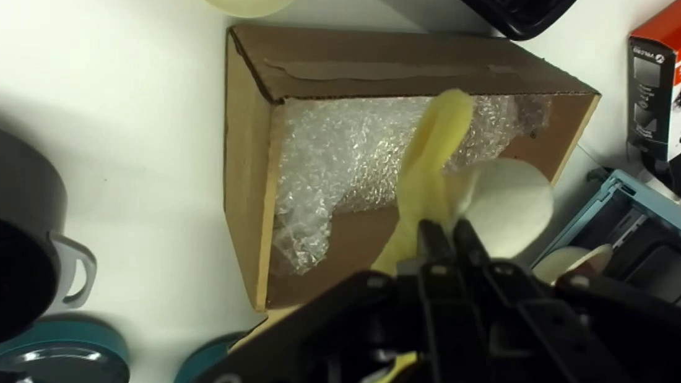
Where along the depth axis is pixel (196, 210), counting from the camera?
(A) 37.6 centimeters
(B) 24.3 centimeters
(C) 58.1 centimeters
(A) 37.6 centimeters

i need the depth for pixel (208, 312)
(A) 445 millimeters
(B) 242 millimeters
(A) 445 millimeters

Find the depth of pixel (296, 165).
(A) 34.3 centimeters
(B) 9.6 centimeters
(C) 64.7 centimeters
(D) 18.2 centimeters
(A) 34.3 centimeters

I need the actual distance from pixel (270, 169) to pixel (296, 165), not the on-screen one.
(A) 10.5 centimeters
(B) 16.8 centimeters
(A) 10.5 centimeters

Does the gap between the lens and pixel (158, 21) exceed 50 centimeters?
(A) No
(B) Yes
(A) No

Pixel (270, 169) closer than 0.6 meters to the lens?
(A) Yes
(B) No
(A) Yes

